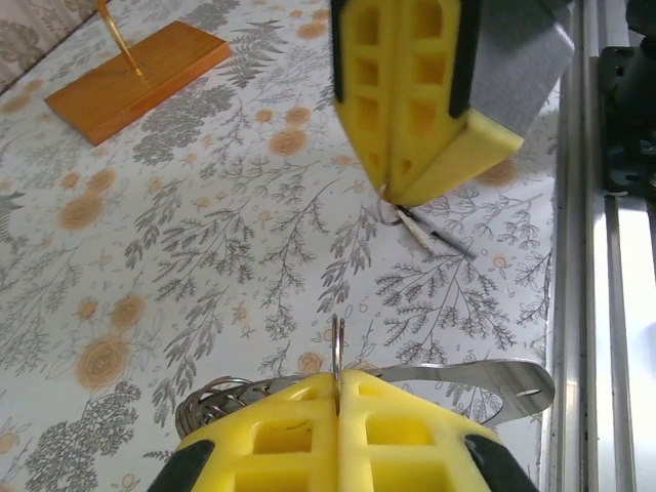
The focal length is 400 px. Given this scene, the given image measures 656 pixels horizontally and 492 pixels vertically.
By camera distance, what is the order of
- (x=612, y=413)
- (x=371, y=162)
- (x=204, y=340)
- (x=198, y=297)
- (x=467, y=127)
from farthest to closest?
(x=198, y=297) > (x=204, y=340) > (x=612, y=413) > (x=371, y=162) > (x=467, y=127)

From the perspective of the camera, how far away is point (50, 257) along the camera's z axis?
1.212 feet

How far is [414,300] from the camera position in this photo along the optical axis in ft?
0.974

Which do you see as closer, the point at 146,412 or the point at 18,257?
the point at 146,412

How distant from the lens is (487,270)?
303 millimetres

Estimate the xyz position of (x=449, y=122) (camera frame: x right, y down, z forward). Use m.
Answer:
(0.030, -0.032, 0.101)

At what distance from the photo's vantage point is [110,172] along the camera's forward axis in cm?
42.6

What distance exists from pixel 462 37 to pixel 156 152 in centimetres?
41.2

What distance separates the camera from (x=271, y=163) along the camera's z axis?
1.311 feet

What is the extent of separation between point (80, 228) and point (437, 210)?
13.30 inches

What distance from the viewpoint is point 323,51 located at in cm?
49.9

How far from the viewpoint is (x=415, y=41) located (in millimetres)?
101

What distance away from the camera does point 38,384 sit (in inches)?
11.81

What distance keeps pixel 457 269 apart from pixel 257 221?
17.6 cm

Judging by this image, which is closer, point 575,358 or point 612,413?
point 612,413

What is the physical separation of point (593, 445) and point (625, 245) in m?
0.152

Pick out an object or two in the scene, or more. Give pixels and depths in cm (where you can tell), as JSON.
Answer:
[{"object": "keyring", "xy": [492, 378]}, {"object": "dark key", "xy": [447, 237], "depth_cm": 32.3}]

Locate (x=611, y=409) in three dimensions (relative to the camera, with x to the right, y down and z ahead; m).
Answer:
(0.170, 0.099, 0.240)
